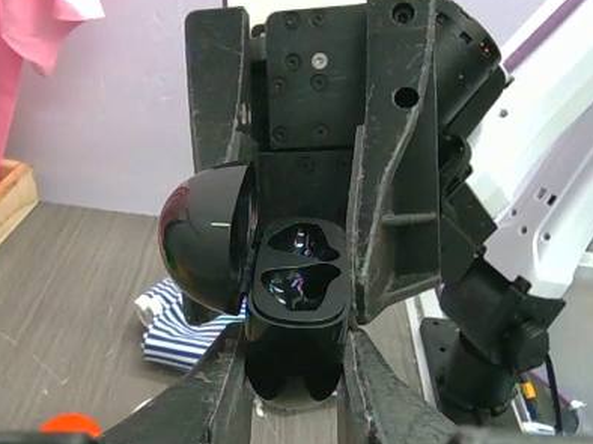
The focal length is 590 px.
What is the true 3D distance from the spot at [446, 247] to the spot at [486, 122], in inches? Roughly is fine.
3 in.
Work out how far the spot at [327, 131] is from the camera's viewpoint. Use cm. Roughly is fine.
21 cm.
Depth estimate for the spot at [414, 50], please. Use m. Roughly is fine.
0.19 m.
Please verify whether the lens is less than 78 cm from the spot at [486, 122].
Yes.
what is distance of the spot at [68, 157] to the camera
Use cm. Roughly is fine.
74 cm.
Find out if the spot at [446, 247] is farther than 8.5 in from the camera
Yes.
